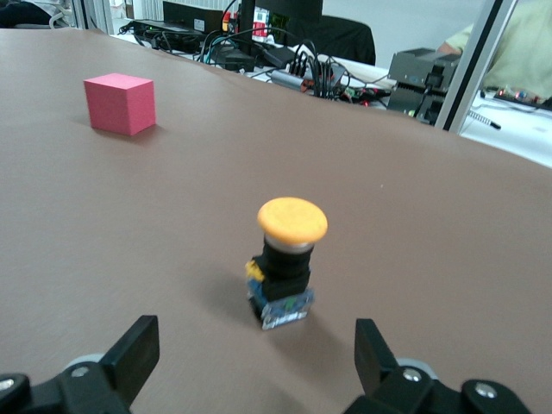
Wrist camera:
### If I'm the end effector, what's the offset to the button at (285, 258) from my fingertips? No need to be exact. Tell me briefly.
14 mm to the right, 34 mm up and 25 mm forward from the fingertips.

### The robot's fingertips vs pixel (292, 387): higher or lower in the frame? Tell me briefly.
In the frame, the robot's fingertips appear higher than pixel (292, 387).

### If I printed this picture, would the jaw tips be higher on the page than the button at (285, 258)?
No.

